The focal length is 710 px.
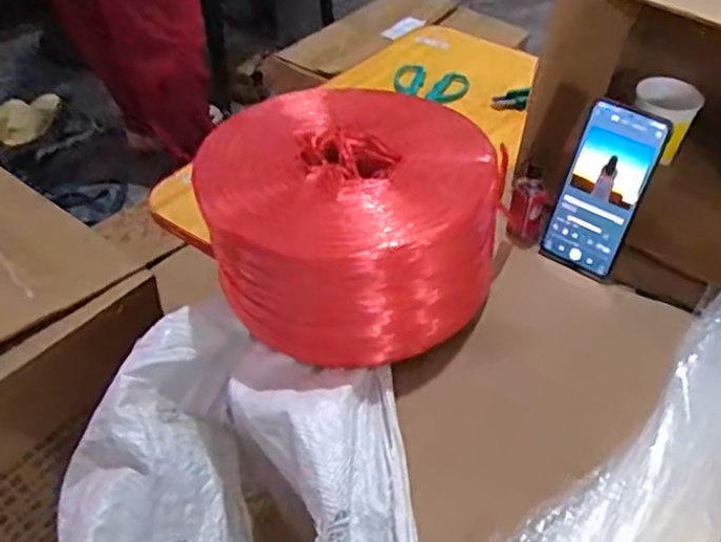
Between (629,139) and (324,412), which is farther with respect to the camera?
(629,139)

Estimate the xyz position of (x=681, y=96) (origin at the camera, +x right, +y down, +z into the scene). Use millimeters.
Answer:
(354, -192, 757)

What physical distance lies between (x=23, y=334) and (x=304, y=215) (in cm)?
41.6

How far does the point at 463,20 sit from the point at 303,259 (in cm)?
119.8

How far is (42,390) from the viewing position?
0.835 m

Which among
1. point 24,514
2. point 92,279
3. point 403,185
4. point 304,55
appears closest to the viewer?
point 403,185

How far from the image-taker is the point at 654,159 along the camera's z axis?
0.621 meters

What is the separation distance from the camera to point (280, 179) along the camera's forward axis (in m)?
0.613

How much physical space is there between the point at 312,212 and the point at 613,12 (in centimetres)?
36.6

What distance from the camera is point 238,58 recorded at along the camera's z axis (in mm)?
2038

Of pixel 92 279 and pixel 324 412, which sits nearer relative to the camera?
pixel 324 412

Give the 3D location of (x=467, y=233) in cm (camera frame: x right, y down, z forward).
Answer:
(9.0, -3.2, 58.1)

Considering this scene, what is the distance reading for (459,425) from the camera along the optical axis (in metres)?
0.546

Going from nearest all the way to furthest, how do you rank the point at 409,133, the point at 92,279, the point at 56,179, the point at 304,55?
the point at 409,133 → the point at 92,279 → the point at 304,55 → the point at 56,179

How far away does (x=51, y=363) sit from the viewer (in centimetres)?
82.4

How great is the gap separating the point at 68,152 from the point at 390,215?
1.693m

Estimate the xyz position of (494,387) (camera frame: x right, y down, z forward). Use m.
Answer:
(0.110, 0.095, 0.572)

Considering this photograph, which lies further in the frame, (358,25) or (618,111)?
(358,25)

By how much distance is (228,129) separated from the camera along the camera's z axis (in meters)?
0.665

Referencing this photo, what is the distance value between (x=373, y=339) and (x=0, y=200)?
658 mm

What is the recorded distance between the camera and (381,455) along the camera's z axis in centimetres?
53.4

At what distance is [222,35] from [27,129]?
1.885 feet

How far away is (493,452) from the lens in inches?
21.05
